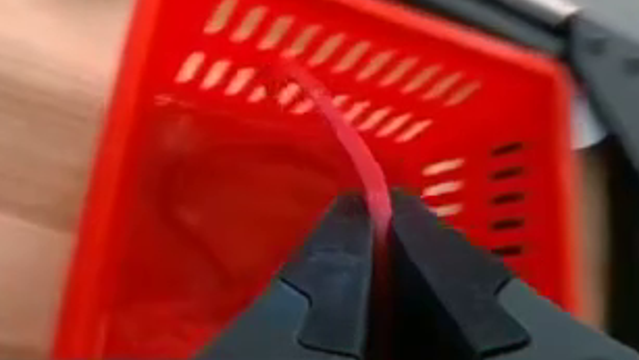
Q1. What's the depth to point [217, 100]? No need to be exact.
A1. About 7 inches

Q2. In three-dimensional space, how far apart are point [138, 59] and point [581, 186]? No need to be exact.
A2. About 7 inches

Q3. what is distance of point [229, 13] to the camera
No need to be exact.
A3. About 6 inches

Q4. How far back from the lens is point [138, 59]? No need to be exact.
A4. About 5 inches

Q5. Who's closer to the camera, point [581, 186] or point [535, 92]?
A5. Point [535, 92]

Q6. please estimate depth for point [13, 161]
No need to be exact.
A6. About 7 inches

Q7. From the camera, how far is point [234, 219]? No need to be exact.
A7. About 7 inches

